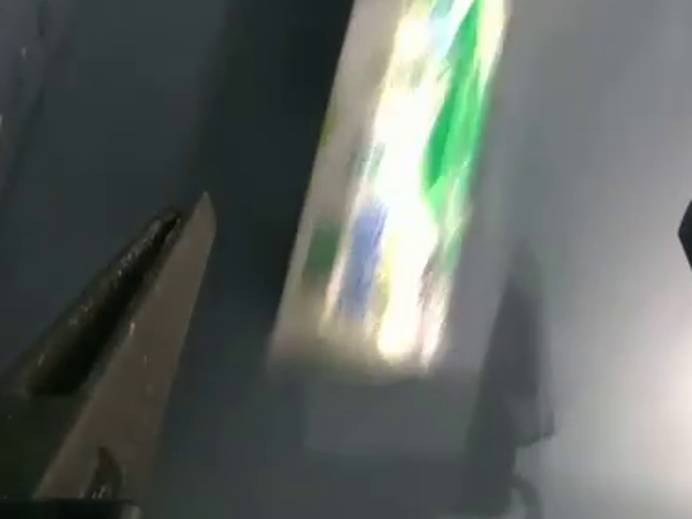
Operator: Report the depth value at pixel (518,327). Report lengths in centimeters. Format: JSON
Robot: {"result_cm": 18.7}
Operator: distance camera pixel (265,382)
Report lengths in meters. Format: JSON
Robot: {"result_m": 0.200}
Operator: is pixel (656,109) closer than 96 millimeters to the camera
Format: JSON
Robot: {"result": false}
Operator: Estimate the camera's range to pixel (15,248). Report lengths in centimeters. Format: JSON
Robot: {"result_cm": 21.9}
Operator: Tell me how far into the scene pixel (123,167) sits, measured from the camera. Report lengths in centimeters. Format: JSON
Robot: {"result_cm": 21.9}
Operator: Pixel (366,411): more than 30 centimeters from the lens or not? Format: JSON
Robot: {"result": false}
